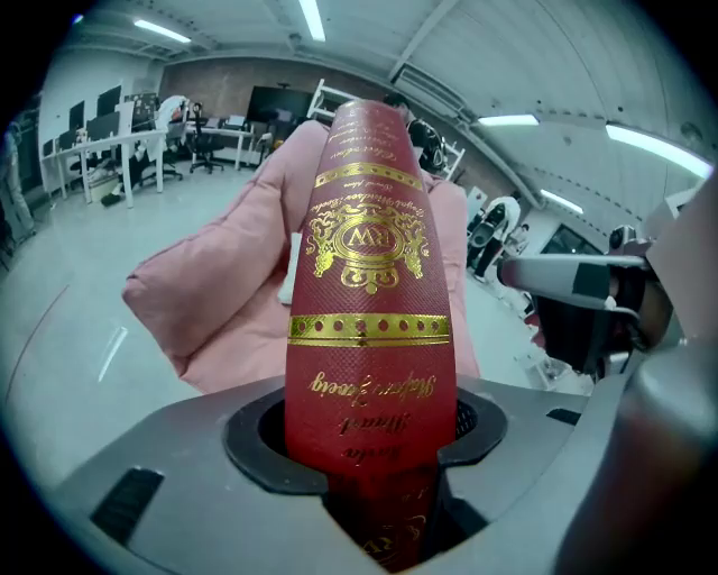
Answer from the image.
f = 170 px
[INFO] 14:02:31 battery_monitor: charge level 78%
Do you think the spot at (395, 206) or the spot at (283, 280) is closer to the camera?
spot at (395, 206)
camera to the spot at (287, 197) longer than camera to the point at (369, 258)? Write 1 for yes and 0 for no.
1
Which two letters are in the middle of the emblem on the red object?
RW
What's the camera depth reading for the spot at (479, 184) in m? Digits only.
3.245
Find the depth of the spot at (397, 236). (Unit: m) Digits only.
0.072
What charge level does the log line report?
78%
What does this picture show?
A fisheye view of a dark red object with gold bands and lettering in front of a gray gripper, with a pink padded item behind it and a room with desks, chairs and people in the background.
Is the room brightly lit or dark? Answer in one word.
Bright
